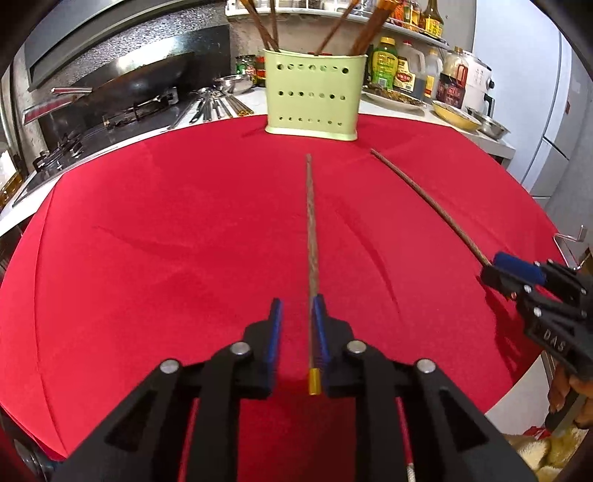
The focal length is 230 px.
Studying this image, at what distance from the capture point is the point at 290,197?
0.21 meters

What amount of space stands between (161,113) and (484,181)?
72.8 cm

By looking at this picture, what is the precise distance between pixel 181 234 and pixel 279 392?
0.485 feet

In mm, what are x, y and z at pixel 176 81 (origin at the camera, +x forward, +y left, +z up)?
(437, 327, 462)

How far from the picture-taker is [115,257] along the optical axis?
163mm

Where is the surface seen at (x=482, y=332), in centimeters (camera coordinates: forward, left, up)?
(12.5, -14.5, -6.4)

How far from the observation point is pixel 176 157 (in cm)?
27.2

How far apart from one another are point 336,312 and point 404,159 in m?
0.25

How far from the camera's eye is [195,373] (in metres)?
0.07

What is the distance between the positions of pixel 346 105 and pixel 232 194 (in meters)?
0.20

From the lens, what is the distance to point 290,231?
184mm

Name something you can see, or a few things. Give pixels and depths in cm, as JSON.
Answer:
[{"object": "red tablecloth", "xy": [148, 241], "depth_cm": 17.5}, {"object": "wok", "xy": [141, 82], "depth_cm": 32.3}, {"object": "light green perforated utensil holder", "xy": [312, 97], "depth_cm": 26.5}]

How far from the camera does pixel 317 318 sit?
0.10m

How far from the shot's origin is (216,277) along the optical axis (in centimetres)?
15.5

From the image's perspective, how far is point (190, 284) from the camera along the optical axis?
0.15 m

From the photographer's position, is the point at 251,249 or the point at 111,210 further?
the point at 111,210

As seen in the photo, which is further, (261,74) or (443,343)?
(261,74)

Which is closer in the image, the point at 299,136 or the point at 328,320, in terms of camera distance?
the point at 328,320
